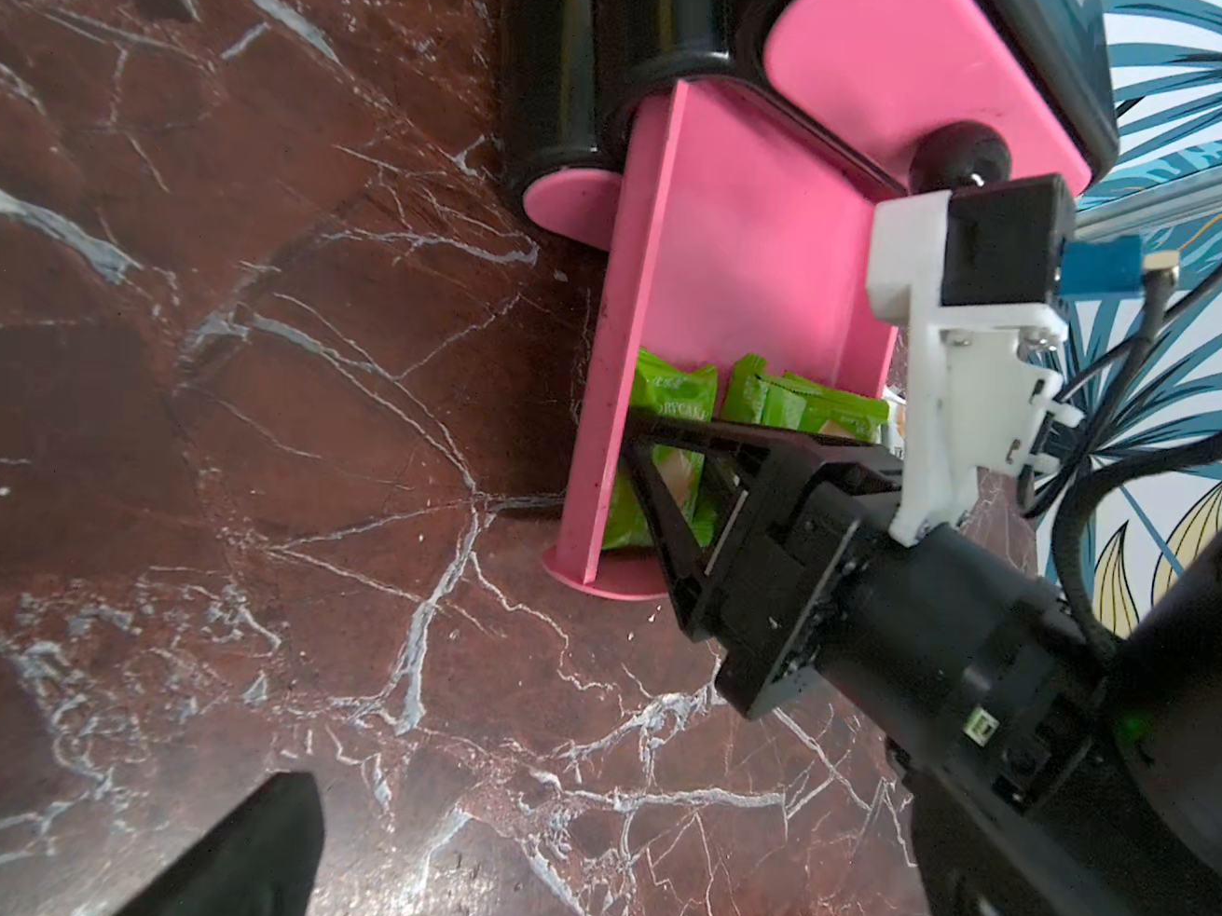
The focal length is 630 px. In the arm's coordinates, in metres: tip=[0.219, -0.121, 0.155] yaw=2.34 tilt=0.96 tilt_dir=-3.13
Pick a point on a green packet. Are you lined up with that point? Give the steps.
Green packet: at (676, 393)
Where the gripper would land if lowered vertically: (295, 670)
Offset right in the image ~ 0.108 m
Offset up in the image ~ 0.090 m
Image right, in the arm's axes = (cos(yaw), sin(yaw)) = (cos(2.34), sin(2.34)) = (-0.696, 0.718)
Image up, in the arm's axes = (-sin(yaw), cos(yaw)) = (-0.718, -0.696)
Move = offset right * image right + offset up * image up = 0.108 * (-0.696, 0.718) + 0.090 * (-0.718, -0.696) = (-0.140, 0.015) m
Target = tip + move = (0.219, -0.121) + (-0.140, 0.015) = (0.079, -0.106) m
Distance to move = sqrt((-0.140)**2 + 0.015**2) = 0.141 m
Lined up (within 0.02 m)? 0.141 >= 0.02, so no
